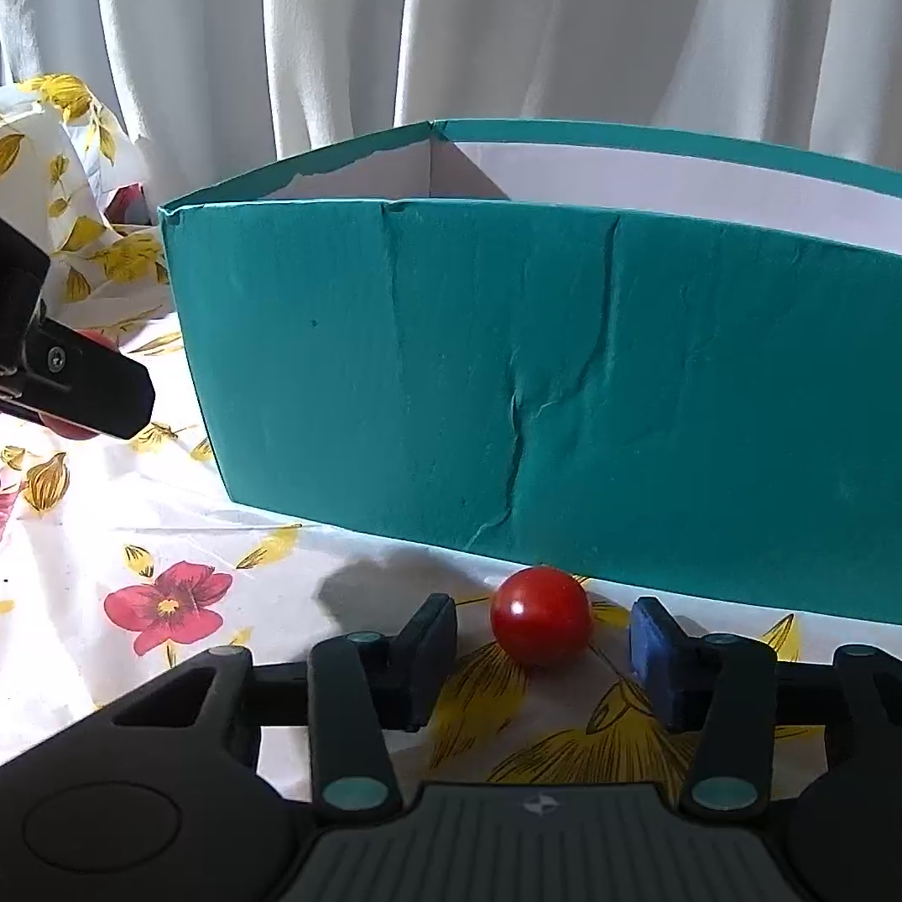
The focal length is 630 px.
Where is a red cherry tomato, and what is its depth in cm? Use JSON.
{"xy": [539, 609], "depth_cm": 14.2}
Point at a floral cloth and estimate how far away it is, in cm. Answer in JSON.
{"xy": [44, 571], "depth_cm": 16.7}
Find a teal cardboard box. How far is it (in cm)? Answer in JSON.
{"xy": [664, 359], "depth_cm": 13.1}
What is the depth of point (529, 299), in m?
0.129
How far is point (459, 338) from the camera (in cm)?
13.9
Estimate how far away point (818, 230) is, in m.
0.285
